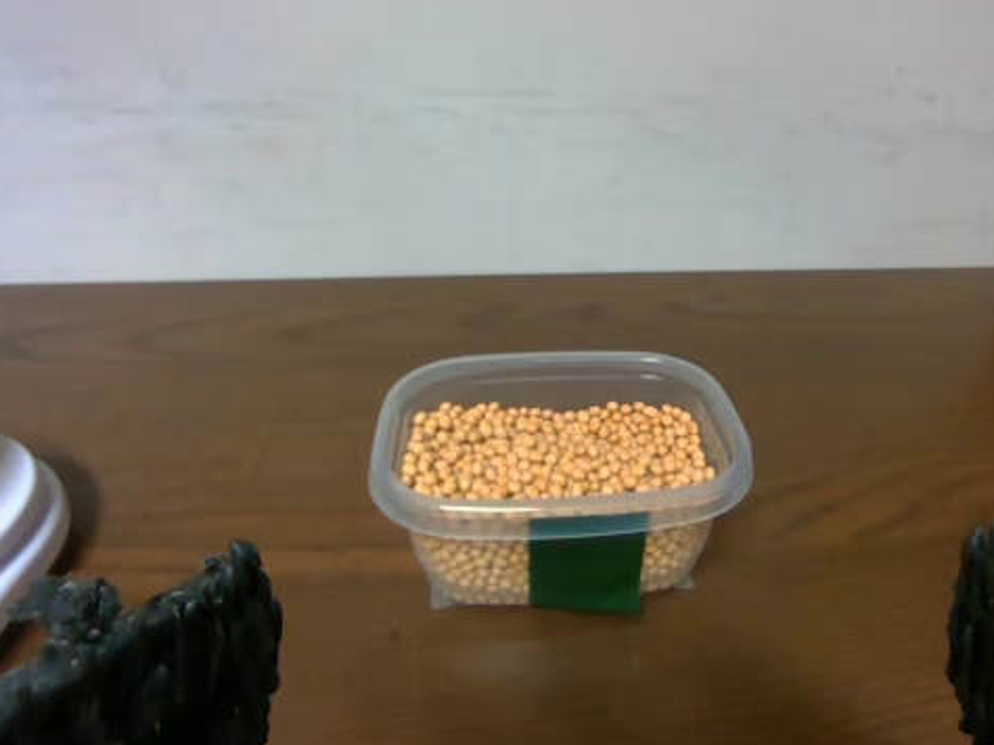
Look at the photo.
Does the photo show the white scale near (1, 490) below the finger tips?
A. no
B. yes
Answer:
A
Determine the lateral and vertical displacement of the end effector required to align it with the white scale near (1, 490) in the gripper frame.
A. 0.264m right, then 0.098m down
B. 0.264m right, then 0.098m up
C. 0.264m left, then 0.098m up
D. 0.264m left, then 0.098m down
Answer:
D
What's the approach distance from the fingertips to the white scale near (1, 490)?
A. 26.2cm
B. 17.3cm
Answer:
B
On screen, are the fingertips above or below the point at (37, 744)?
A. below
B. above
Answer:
B
